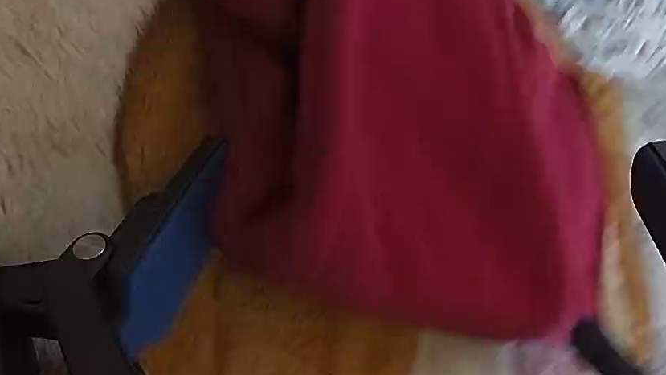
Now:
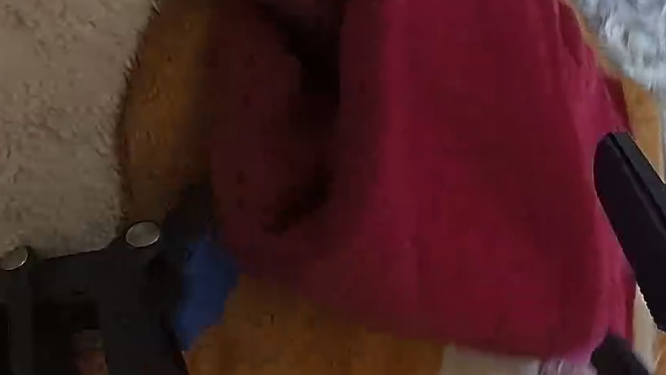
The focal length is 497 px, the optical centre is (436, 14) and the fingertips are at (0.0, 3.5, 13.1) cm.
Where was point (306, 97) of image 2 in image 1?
[278, 104]
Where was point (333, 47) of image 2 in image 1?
[296, 55]
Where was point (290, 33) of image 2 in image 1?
[267, 47]
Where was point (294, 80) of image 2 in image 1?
[276, 90]
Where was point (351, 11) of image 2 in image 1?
[313, 25]
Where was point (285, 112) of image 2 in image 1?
[267, 118]
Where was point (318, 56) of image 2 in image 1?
[287, 67]
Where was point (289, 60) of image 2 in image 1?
[270, 71]
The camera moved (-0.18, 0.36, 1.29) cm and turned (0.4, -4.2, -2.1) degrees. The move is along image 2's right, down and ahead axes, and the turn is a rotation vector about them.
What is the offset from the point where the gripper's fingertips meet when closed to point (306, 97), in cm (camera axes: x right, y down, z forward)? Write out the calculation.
Same point in image 1: (278, 104)
Lens distortion: small
Without the rotation = (278, 104) rotated by (-0.4, 4.2, 2.1) degrees = (314, 101)
Disparity in x = 314 - 306 = 8 px, too small to triangulate
Depth by eye ≈ 11.8 cm
Right of the camera = (x - centre x) · depth / focal length = (306 - 436) · 11.8 / 497 = -3.1 cm
Down from the camera = (y - centre y) · depth / focal length = (97 - 14) · 11.8 / 497 = 2.0 cm
From the fingertips = (right, down, depth) - fingertips = (-3.1, 2.0, 11.8) - (0.0, 3.5, 13.1) = (-3.1, -1.5, -1.3) cm
Between the fingers? maybe
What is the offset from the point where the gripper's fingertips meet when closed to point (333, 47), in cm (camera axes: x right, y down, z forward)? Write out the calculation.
Same point in image 1: (296, 55)
Lens distortion: small
Without the rotation = (296, 55) rotated by (-0.4, 4.2, 2.1) degrees = (333, 53)
Disparity in y = 53 - 47 = 6 px, too small to triangulate
Depth by eye ≈ 12.0 cm
Right of the camera = (x - centre x) · depth / focal length = (333 - 436) · 12.0 / 497 = -2.5 cm
Down from the camera = (y - centre y) · depth / focal length = (47 - 14) · 12.0 / 497 = 0.8 cm
From the fingertips = (right, down, depth) - fingertips = (-2.5, 0.8, 12.0) - (0.0, 3.5, 13.1) = (-2.5, -2.7, -1.1) cm
Between the fingers? no
